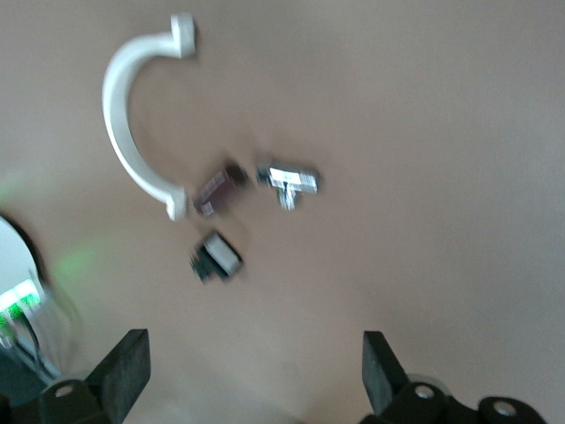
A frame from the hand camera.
How far is pixel (309, 300) located from the white curved clip at (116, 109)? In metres, please. Leave out the unit.
0.298

How far is the black switch at (214, 255) located from pixel (285, 224)? In metres, please. Leave out the unit.
0.088

How far is pixel (487, 90) located from pixel (394, 286)? In metres, please. Leave out the unit.
0.199

How far is pixel (465, 85) located from pixel (71, 155)? In metres, please. Leave out the unit.
0.443

What depth does the camera see pixel (309, 300) at? In metres, please. Leave out the unit.
0.417

Does the gap between the lens and the white curved clip at (116, 109) exceed 0.8 metres? Answer yes or no.
No

